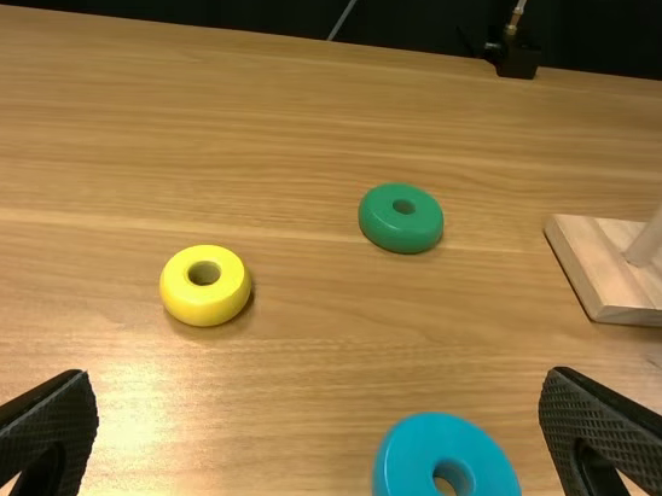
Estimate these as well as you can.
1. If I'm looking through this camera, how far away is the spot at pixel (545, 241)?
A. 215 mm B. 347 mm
B
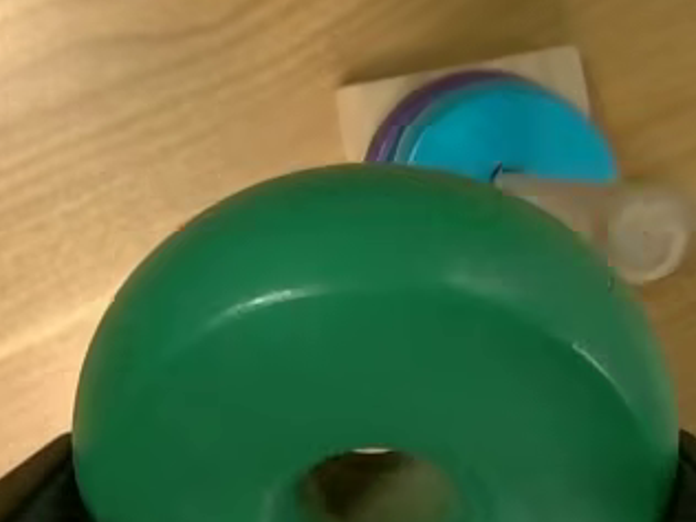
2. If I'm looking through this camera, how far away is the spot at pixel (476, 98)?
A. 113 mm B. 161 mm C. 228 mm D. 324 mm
C
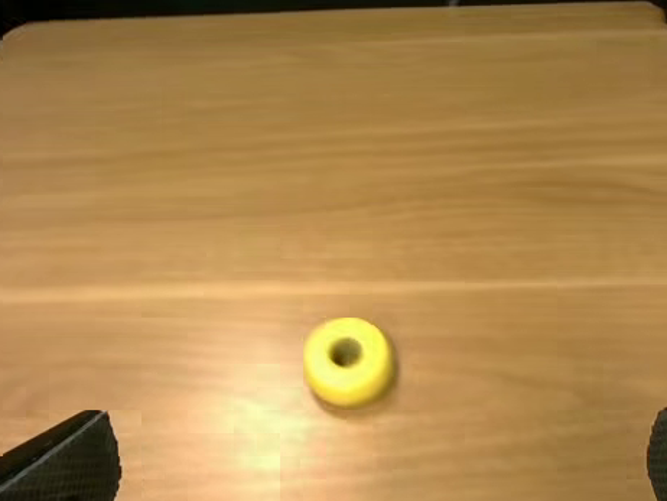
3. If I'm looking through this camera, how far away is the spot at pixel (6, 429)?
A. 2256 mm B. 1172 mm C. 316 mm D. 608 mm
C
